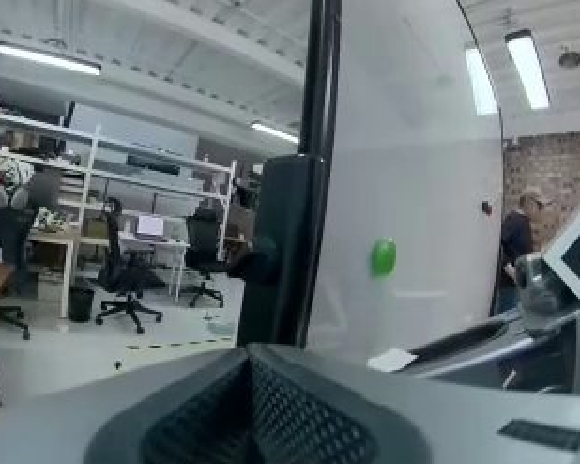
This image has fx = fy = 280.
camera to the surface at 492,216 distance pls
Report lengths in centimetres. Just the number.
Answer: 86.4
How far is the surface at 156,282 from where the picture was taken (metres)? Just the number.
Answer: 2.768
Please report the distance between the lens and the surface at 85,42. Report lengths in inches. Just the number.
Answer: 101.3
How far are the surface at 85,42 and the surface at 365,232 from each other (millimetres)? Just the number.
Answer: 4273
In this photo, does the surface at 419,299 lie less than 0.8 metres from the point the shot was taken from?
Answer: Yes.
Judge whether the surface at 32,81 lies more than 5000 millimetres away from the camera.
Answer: No.
